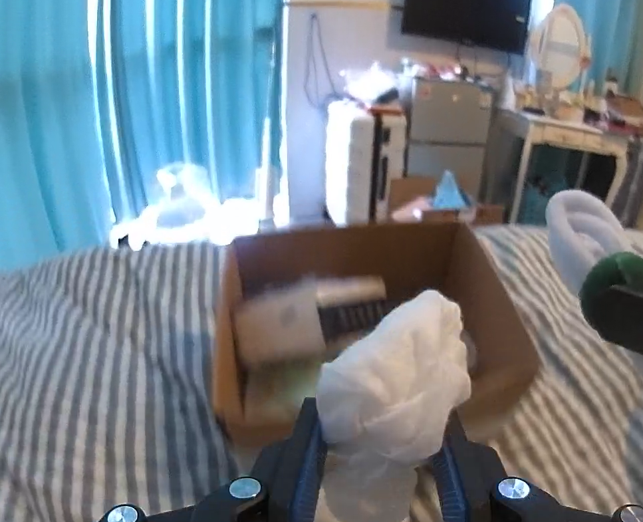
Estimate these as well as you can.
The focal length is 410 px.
> Estimate how far from the lens point [290, 106] is. Answer in a sentence.
The depth of point [290, 106] is 1.96 m.
> distance camera point [158, 269]
Answer in a sentence.
The z-distance from the camera to point [158, 269] is 0.49 m.
> Is point [121, 199] out past 0.81 m from the camera? Return a boolean.
True
> what is distance of point [409, 258] to the camera
Answer in a sentence.
Point [409, 258] sits 0.39 m from the camera.
> is the camera less than 1 m away from point [455, 79]
Return a boolean.
False
> How far back from the lens is point [324, 204]? Answer in a sentence.
Point [324, 204] lies at roughly 2.23 m from the camera.
> Guess how far point [457, 178] is from the lens. Answer in a sentence.
In camera coordinates, point [457, 178] has a depth of 1.85 m.
> What distance is there between point [158, 269] and point [121, 199]? Answer in a sentence.
From point [158, 269] to point [121, 199] it is 1.76 m.
